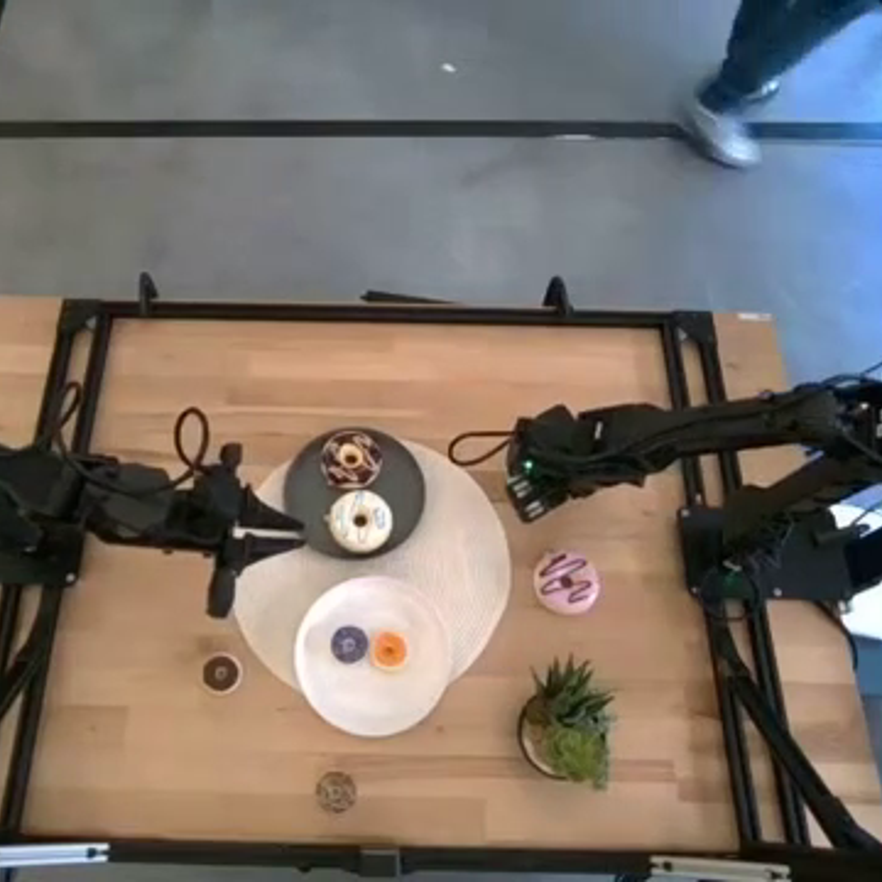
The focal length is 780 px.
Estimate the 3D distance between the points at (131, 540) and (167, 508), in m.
0.047
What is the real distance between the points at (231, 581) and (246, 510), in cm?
9.0
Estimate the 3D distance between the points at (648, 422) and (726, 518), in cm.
21.8
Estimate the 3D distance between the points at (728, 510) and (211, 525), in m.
0.610
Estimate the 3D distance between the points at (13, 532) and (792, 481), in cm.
87.0
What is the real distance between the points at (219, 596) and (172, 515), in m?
0.096
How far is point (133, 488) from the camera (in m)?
0.706
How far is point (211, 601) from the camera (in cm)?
75.8
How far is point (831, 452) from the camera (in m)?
0.704
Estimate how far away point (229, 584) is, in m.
0.762
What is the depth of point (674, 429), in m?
0.786
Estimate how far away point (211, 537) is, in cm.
78.0
